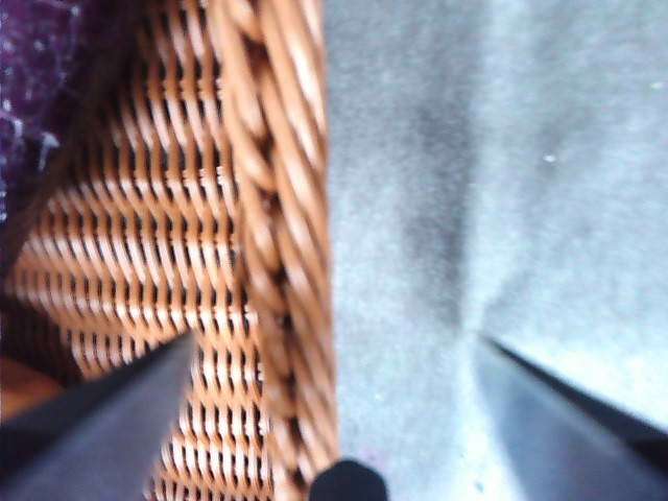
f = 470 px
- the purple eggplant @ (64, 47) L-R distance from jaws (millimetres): left by 55
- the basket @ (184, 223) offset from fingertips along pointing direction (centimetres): 3
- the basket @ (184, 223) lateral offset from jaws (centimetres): left by 5
